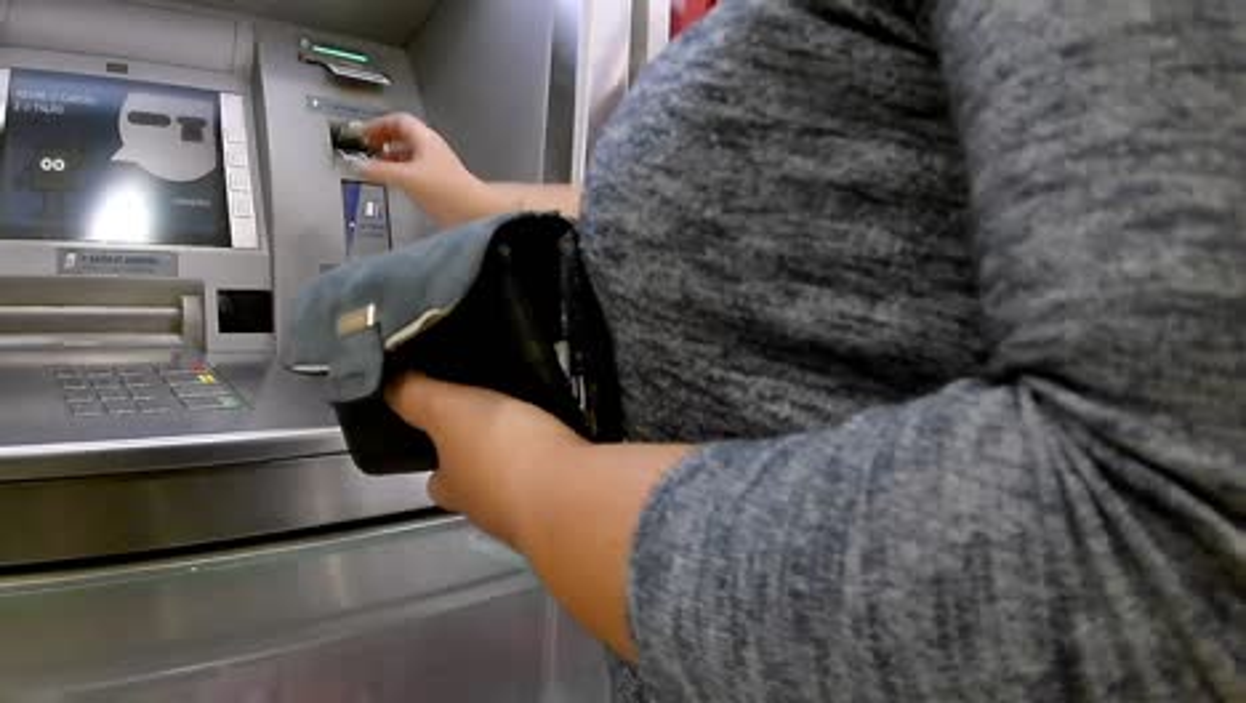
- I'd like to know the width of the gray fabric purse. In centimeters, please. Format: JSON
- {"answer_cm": 15.4}
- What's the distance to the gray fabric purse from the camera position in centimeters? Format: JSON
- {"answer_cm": 70.4}
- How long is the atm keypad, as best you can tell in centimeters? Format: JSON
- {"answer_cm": 13.3}
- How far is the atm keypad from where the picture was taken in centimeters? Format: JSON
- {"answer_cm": 108.1}
